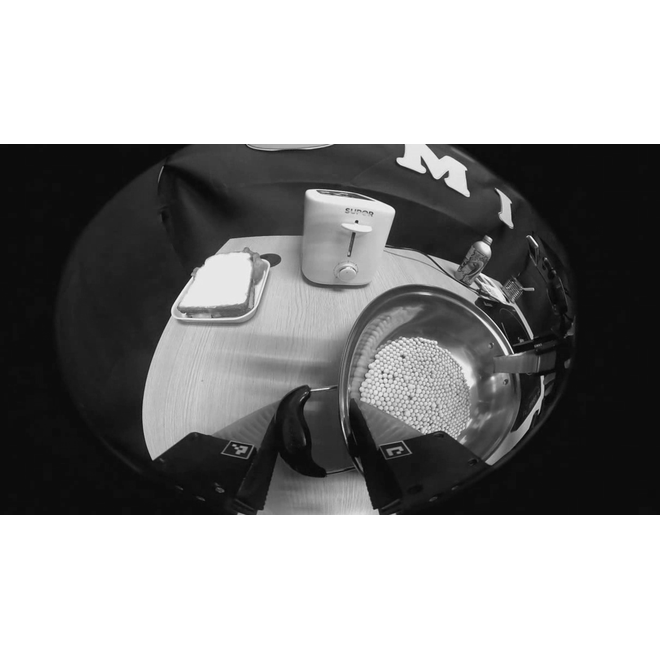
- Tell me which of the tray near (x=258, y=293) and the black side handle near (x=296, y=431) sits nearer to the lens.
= black side handle
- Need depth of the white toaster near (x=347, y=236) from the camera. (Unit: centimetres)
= 18
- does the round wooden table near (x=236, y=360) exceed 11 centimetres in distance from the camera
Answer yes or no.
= Yes.
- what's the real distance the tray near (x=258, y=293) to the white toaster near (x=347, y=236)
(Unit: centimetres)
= 14
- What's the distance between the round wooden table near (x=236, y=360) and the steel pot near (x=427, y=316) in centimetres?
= 24
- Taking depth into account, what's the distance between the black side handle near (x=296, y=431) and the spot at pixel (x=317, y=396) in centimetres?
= 7
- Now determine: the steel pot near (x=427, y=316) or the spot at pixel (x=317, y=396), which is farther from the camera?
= steel pot near (x=427, y=316)
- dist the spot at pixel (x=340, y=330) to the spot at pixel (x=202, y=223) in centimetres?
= 51
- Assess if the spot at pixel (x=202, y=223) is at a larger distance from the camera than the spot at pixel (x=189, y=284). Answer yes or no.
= Yes.
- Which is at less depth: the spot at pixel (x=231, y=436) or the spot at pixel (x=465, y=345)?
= spot at pixel (x=231, y=436)
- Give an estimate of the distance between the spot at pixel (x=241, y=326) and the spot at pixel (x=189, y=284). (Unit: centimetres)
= 12
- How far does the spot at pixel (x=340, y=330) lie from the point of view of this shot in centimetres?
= 21
